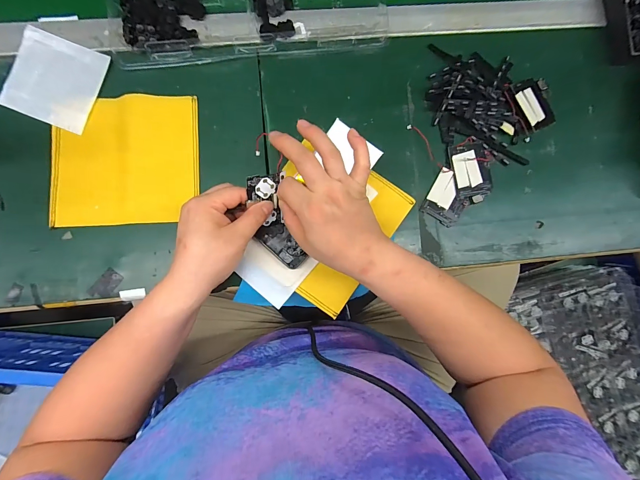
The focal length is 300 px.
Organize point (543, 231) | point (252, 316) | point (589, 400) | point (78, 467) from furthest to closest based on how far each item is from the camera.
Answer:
point (589, 400)
point (252, 316)
point (543, 231)
point (78, 467)

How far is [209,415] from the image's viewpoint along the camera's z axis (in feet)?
0.78

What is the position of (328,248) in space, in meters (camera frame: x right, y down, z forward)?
(0.008, 0.008, 0.280)

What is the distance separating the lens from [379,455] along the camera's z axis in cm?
20.6

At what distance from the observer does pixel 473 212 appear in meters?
0.37

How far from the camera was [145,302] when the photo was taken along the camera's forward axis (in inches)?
10.90

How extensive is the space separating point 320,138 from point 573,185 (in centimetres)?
33.7

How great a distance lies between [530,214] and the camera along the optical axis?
37.3 cm

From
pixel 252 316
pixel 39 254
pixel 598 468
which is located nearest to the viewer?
pixel 598 468

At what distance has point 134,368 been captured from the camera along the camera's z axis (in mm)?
281

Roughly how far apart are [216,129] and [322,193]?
0.18 meters

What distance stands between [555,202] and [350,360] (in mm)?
327

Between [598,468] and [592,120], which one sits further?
[592,120]

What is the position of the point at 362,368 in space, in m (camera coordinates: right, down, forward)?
(0.040, 0.118, 0.274)

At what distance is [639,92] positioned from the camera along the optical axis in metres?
0.39

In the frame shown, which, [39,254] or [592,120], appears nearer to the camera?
[39,254]

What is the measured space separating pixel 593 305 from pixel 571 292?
50mm

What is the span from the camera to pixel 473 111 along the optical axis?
359 mm

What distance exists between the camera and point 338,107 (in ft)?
1.21

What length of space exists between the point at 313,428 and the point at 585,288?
673 mm

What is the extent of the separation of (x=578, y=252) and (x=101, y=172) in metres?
0.58

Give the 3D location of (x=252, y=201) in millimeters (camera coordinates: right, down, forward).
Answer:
(-70, -40, 308)

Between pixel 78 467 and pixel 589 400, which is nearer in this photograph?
pixel 78 467
